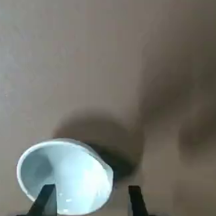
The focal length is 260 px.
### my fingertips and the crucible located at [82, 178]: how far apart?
Straight-line range from the fingertips to the crucible located at [82, 178]: 1.2 inches.

